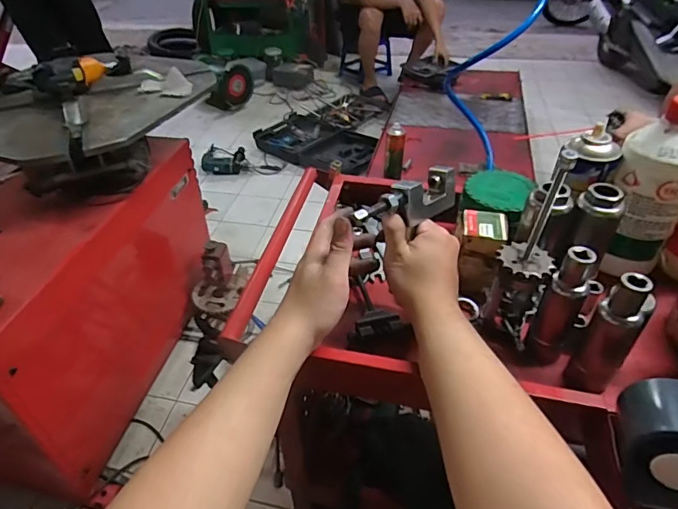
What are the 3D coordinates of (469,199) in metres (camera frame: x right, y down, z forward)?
(0.173, -0.073, 0.632)

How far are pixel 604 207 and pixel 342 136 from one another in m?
2.15

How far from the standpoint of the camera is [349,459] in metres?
0.74

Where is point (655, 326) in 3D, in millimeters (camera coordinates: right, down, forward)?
(381, 87, 584)

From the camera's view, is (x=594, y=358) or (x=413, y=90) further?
(x=413, y=90)

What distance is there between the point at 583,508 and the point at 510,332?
28.3 centimetres

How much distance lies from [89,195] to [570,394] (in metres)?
0.99

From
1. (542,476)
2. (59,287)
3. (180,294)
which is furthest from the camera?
(180,294)

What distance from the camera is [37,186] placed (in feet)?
3.35

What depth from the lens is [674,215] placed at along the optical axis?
57.6cm

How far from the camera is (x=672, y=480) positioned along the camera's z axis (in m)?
0.31

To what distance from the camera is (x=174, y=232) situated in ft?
4.77

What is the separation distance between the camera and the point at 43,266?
0.89 meters

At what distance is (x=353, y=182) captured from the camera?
762mm

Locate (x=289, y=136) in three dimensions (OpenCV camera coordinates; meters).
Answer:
(-0.279, -0.654, 2.564)

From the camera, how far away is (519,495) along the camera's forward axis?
0.30 meters

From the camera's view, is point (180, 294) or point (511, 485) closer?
point (511, 485)

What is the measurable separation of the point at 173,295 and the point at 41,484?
25.41 inches

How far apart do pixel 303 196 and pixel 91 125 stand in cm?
57.5

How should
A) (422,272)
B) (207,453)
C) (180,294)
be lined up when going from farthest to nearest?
(180,294) > (422,272) > (207,453)

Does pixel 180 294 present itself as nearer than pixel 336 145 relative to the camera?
Yes

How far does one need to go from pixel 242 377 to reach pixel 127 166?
2.664ft

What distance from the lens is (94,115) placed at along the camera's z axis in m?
1.02
